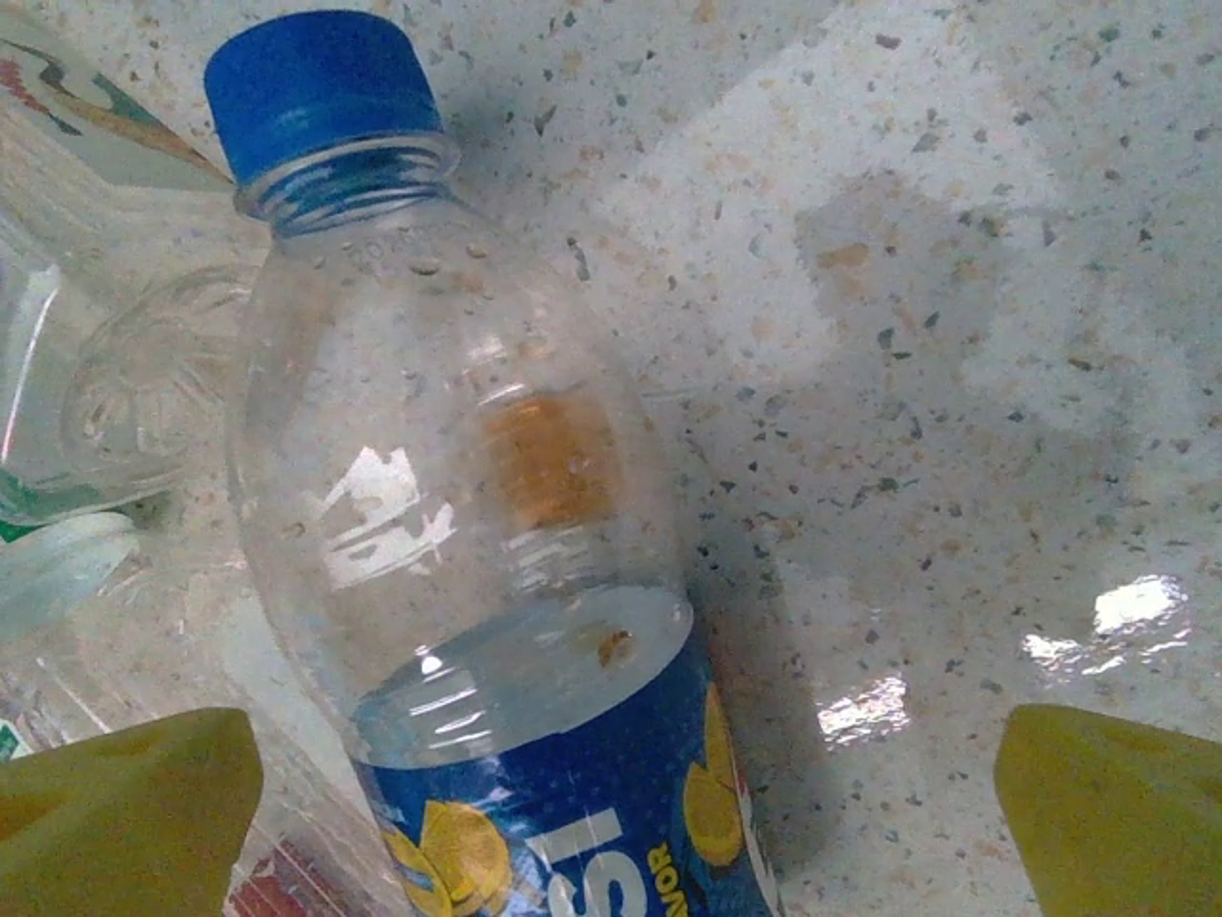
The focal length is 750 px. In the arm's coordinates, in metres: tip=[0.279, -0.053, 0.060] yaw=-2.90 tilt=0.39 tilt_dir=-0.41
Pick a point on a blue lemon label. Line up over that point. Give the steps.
Blue lemon label: at (545, 788)
Spot straight below the gripper: (635, 724)
Error right in the image ≈ -0.010 m
Error up in the image ≈ -0.006 m
Image right, in the arm's axes = (cos(yaw), sin(yaw)) = (cos(-2.90), sin(-2.90)) = (-0.971, -0.239)
Image up, in the arm's axes = (-sin(yaw), cos(yaw)) = (0.239, -0.971)
Move = error right * image right + error up * image up = -0.010 * (-0.971, -0.239) + (-0.006) * (0.239, -0.971) = (0.008, 0.008) m
New position = tip + move = (0.279, -0.053) + (0.008, 0.008) = (0.287, -0.045) m
Distance to move = sqrt(0.008^2 + 0.008^2) = 0.011 m
Already lined up (within 0.02 m)? 0.011 < 0.02, so yes
